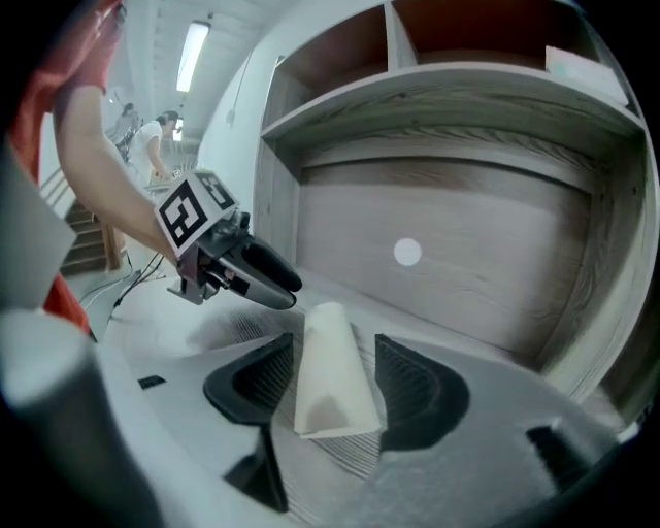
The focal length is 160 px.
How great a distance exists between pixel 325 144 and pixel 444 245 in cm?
33.3

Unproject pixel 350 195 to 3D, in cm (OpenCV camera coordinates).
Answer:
(3.9, -14.2, 32.4)

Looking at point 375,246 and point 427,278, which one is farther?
point 375,246

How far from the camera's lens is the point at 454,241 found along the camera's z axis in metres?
0.214

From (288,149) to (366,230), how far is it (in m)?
0.292

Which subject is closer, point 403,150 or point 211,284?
point 211,284

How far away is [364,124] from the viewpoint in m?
0.221

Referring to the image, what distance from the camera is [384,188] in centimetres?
27.4

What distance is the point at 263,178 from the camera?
32.5 centimetres

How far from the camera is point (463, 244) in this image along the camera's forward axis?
0.205m

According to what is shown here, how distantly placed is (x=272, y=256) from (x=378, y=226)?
20.4cm

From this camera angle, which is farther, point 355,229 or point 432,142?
point 355,229

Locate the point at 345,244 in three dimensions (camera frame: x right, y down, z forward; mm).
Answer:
(32, -36, 353)

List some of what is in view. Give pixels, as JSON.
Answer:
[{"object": "case", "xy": [331, 361]}]

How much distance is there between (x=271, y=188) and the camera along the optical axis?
34.9 cm

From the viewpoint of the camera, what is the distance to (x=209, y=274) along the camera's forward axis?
0.519ft

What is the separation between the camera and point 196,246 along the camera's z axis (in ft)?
0.412

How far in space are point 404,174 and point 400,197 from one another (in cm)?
4.2
